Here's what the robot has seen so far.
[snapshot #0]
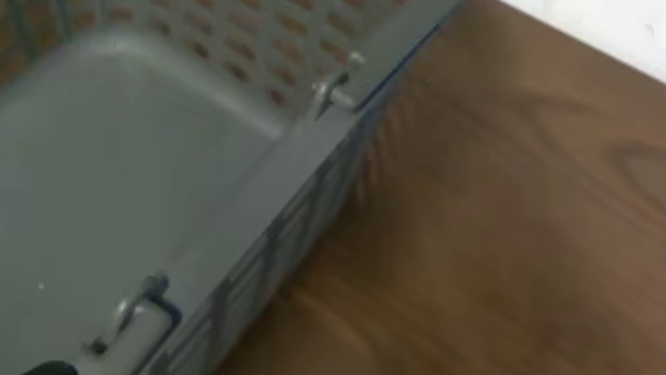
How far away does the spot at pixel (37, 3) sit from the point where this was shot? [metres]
Around 0.516 meters
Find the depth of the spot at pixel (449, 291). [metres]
Around 0.540 meters
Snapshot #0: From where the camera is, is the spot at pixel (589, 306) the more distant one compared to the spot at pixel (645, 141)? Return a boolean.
False
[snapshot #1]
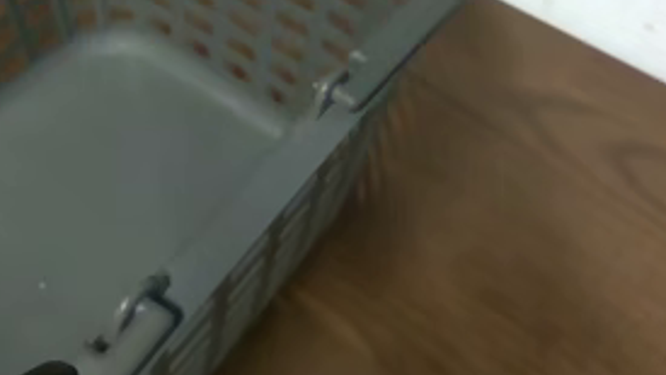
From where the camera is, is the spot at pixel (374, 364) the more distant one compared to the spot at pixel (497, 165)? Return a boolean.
False
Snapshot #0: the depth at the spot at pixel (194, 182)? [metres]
Around 0.527 meters
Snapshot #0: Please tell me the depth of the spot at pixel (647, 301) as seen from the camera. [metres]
Around 0.549 meters
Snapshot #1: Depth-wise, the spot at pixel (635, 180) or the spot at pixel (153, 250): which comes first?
The spot at pixel (153, 250)
